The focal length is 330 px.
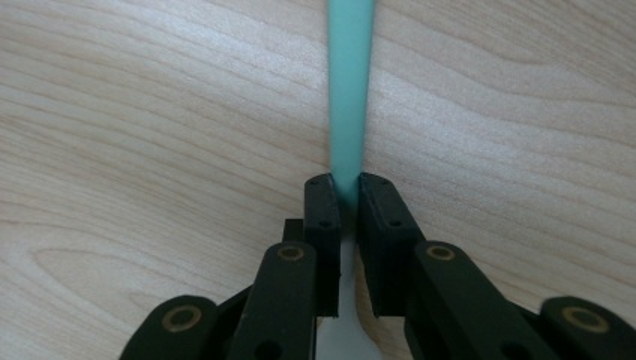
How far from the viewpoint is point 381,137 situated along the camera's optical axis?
0.363 feet

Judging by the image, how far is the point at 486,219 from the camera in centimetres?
11.2

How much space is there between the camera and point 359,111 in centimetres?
9.1

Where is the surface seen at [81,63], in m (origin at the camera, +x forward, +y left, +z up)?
(0.112, 0.082, 0.040)

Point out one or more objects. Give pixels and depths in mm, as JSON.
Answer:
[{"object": "strip", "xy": [351, 83], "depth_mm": 85}]

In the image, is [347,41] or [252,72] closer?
[347,41]

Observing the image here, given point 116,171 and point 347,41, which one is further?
point 116,171

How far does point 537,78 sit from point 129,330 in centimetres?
17.1

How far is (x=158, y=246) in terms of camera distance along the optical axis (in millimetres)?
119

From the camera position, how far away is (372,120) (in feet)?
0.36

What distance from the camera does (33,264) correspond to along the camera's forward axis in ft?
0.40

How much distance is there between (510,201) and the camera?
11.1cm

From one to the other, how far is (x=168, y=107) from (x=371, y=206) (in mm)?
78

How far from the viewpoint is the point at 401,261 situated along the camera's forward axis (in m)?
0.07

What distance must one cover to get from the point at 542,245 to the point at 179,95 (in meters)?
0.14

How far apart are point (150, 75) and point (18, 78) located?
0.05 m

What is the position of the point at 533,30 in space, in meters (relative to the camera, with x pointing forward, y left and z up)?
(0.104, -0.069, 0.048)

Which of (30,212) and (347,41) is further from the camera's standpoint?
(30,212)
